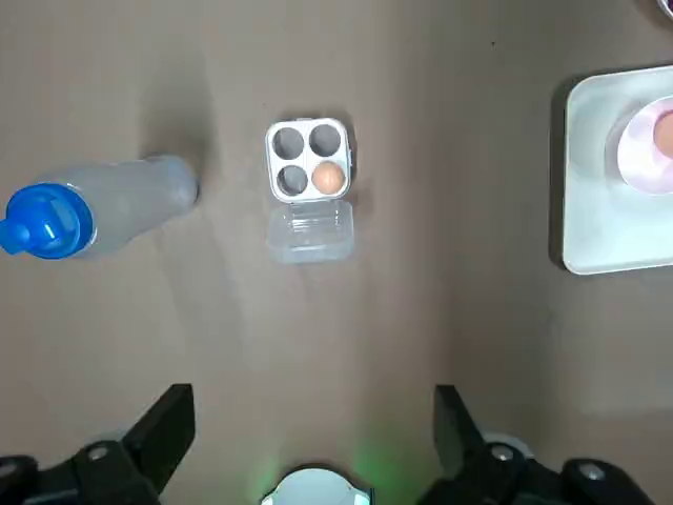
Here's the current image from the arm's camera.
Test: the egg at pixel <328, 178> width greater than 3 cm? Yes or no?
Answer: yes
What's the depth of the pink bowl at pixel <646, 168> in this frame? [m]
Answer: about 0.539 m
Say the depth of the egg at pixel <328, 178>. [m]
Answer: about 0.513 m
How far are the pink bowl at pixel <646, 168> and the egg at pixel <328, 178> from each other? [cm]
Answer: about 42.4 cm
